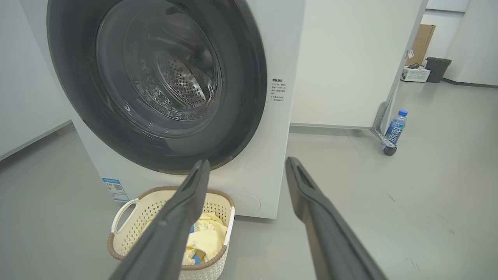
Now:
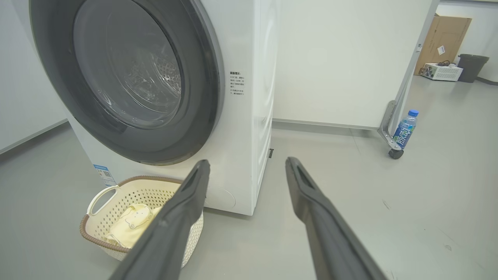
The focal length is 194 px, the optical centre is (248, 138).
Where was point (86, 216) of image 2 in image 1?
[112, 234]
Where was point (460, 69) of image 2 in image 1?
[428, 71]
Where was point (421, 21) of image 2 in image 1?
[409, 30]
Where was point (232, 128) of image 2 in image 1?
[267, 134]
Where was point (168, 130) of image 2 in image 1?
[200, 138]
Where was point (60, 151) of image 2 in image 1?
[48, 166]
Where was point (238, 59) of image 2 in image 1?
[282, 66]
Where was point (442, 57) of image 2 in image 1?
[412, 60]
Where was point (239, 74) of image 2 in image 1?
[281, 81]
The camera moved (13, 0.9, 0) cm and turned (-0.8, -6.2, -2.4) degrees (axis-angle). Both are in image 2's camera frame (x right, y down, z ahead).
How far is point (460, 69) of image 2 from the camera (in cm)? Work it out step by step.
In image 1: (428, 71)
Lens distortion: too large to triangulate
Estimated depth ≈ 207.4 cm
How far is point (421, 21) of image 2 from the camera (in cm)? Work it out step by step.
In image 1: (409, 30)
Lens distortion: too large to triangulate
Estimated depth ≈ 75.5 cm
